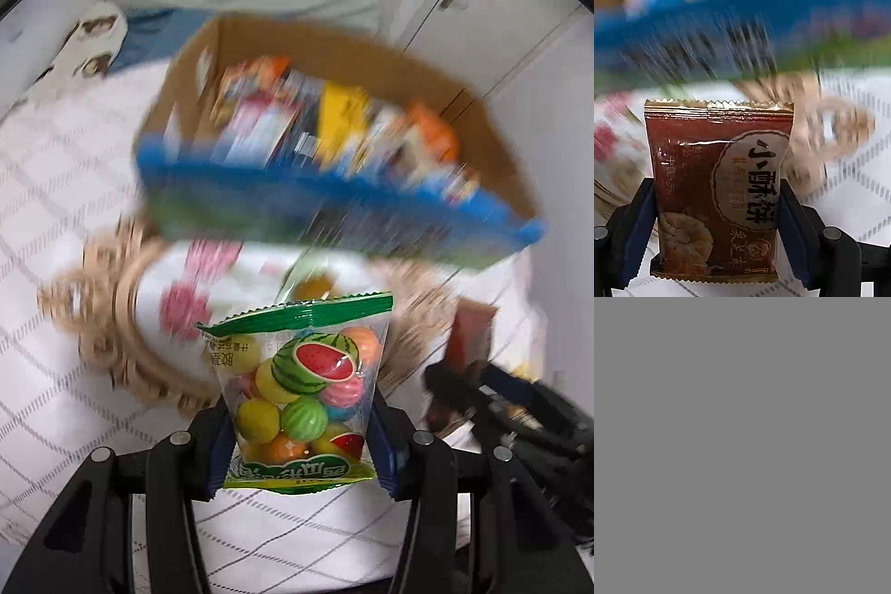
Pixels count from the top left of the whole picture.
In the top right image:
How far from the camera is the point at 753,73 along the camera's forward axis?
0.621 ft

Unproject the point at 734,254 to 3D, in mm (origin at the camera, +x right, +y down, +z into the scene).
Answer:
(-2, 48, 109)

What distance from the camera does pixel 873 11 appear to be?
4.41 inches

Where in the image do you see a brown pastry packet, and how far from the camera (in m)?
(718, 189), 0.104 m

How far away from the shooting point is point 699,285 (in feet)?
0.688

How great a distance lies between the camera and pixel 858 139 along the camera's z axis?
0.190 metres

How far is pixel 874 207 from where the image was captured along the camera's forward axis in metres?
0.179

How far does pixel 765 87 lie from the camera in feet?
0.698

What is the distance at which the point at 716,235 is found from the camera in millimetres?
107

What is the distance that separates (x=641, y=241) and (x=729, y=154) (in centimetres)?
4.8

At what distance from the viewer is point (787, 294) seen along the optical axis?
0.625 ft

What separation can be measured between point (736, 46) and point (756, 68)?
0.033m

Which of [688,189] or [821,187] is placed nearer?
[688,189]

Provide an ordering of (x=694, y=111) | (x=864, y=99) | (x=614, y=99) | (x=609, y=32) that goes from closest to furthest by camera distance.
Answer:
1. (x=694, y=111)
2. (x=609, y=32)
3. (x=864, y=99)
4. (x=614, y=99)

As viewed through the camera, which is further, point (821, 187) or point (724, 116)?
point (821, 187)

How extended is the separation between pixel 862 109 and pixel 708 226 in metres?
0.155

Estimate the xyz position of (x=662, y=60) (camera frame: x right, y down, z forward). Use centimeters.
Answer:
(-5.8, -6.3, 17.0)

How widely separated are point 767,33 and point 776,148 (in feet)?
0.255
